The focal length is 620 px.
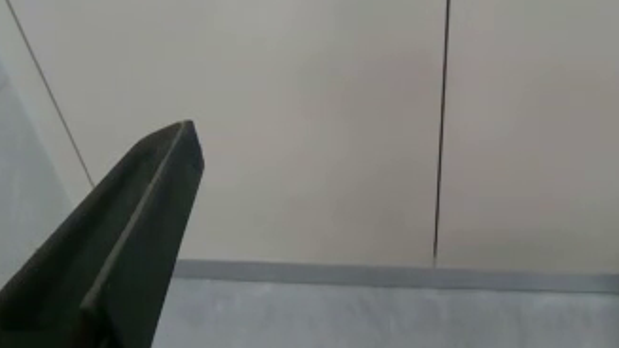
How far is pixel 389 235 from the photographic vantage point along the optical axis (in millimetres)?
729

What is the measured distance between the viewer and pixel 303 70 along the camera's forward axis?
0.583 m

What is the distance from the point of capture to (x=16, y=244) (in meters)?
0.666

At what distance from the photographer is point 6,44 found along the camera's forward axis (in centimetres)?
61.9

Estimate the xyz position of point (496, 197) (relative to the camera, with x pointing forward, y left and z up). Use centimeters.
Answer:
(65.8, -20.9, -2.7)

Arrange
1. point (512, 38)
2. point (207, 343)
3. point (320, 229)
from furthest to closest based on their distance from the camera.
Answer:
1. point (207, 343)
2. point (320, 229)
3. point (512, 38)

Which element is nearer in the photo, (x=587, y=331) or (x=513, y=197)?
(x=513, y=197)

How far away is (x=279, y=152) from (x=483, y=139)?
0.707ft

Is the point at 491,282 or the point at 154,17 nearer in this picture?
the point at 154,17

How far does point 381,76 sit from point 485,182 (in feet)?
0.573

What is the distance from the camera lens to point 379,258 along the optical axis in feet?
2.489

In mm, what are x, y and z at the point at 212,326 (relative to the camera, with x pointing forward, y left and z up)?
(868, 130, -212)

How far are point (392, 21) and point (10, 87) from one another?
0.393 metres

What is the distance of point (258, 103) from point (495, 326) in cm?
45.3

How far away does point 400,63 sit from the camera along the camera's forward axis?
560 millimetres

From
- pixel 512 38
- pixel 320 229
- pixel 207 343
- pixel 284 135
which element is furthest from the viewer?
pixel 207 343

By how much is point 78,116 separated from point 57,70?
2.19 inches

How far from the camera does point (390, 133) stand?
61.9 centimetres

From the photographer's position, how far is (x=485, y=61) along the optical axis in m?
0.543

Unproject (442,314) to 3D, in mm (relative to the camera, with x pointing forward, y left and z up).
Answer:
(834, -186, -197)

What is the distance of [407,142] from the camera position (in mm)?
625

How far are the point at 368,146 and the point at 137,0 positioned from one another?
25.9 centimetres

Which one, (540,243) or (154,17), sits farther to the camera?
(540,243)
